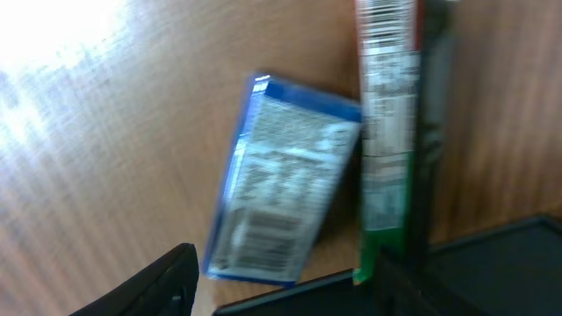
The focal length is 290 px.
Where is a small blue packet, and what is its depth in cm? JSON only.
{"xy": [297, 132], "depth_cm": 8.9}
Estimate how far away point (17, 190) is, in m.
0.105
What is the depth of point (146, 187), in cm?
11.2
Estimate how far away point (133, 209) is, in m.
0.115
